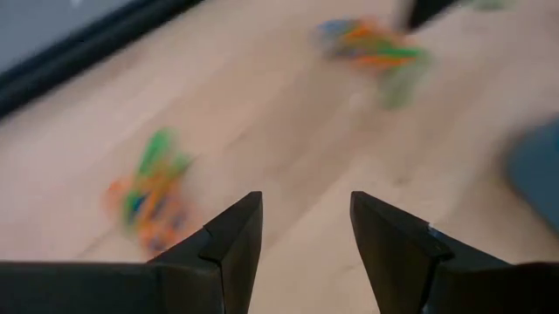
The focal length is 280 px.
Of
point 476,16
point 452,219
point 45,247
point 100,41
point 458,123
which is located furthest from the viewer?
point 476,16

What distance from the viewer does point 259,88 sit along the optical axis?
0.823 feet

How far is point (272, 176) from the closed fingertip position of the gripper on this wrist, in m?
0.126

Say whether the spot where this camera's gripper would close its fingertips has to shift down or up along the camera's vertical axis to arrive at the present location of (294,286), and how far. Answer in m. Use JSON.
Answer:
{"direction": "down", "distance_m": 0.078}

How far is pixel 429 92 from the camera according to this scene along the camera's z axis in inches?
11.23

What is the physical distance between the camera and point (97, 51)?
0.730 ft

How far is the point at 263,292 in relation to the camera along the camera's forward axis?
0.211 meters

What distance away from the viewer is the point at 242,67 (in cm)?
25.2

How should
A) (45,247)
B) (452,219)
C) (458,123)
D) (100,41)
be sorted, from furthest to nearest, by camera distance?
1. (458,123)
2. (452,219)
3. (100,41)
4. (45,247)

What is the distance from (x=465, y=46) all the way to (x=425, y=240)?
328mm

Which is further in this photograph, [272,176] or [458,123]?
[458,123]

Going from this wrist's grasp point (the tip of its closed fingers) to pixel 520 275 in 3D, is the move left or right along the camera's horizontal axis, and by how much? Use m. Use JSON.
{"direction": "right", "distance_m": 0.024}

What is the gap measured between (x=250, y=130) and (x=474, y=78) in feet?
0.818

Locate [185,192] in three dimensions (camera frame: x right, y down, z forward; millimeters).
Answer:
(-74, 25, 218)

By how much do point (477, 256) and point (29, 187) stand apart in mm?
262

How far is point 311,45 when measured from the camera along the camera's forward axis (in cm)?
27.2

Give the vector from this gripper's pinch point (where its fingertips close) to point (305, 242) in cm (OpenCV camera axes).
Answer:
(0.8, 4.7, 11.6)

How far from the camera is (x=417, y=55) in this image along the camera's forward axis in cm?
29.3

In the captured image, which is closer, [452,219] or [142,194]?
[142,194]

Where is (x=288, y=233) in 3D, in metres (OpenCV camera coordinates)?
(0.005, 0.059, 0.225)

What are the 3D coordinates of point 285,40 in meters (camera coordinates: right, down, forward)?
(0.003, -0.113, 0.268)

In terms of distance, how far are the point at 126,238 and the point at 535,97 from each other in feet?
1.402

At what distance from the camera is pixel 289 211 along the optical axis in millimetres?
229

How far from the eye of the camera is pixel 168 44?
0.244m

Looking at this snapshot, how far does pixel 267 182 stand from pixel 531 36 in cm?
36.4

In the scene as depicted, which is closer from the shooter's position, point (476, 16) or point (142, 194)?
point (142, 194)

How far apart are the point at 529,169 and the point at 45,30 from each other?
42.5cm
